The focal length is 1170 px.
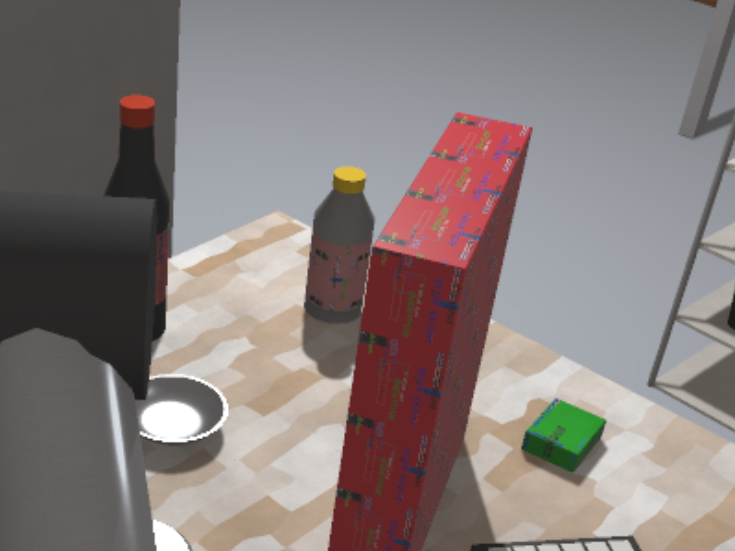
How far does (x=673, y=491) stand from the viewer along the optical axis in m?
0.999

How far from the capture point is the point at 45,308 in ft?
1.212

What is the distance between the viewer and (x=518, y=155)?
82.9cm

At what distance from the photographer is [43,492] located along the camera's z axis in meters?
0.354

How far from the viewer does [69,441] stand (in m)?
0.361

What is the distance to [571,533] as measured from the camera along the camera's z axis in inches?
36.88

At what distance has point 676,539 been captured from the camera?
948mm

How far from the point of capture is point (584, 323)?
2.519 meters

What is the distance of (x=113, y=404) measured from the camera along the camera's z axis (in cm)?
37.5
